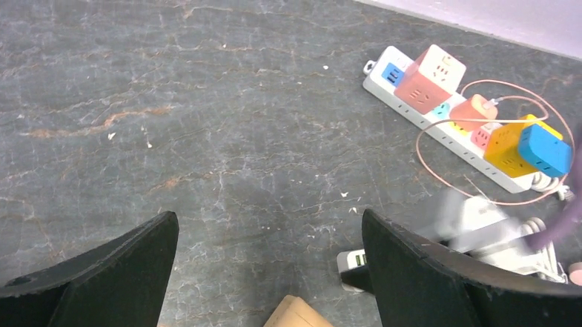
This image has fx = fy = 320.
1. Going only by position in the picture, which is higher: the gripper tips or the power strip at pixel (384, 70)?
The power strip at pixel (384, 70) is higher in the picture.
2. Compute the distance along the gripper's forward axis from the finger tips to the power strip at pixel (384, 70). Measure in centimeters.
35.1 cm.
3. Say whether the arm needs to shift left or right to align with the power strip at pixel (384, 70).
My answer: right.
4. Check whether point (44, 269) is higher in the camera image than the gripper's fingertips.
No.
